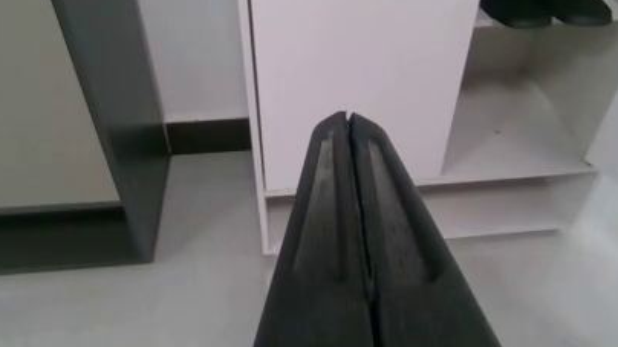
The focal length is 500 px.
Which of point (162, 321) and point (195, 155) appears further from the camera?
point (195, 155)

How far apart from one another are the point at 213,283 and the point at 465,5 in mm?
456

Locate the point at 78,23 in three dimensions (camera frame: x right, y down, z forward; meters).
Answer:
(-0.224, -0.146, 0.480)

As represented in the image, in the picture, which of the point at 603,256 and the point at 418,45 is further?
the point at 603,256

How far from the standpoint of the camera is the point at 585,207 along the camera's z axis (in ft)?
2.30

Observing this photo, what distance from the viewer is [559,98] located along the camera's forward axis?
71.1 centimetres

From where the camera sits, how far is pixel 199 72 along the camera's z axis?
76.6 cm

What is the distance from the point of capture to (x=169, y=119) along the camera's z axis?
0.82 metres

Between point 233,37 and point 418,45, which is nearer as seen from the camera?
point 418,45

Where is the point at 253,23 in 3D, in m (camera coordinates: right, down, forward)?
(-0.057, -0.151, 0.502)

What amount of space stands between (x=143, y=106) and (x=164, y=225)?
17.6 centimetres

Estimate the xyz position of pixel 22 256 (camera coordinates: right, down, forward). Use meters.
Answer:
(-0.378, 0.109, 0.663)

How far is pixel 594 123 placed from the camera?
0.64 metres

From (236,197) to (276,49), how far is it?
0.31 meters

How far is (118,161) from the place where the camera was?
0.57 metres

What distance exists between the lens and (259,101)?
1.843 ft

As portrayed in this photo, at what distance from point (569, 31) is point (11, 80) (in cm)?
68.2

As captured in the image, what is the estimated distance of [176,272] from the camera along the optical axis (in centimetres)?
68.0

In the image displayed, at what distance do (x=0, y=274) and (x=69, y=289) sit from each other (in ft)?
0.32

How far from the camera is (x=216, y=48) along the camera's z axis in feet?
2.44

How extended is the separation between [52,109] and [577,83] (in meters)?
0.65
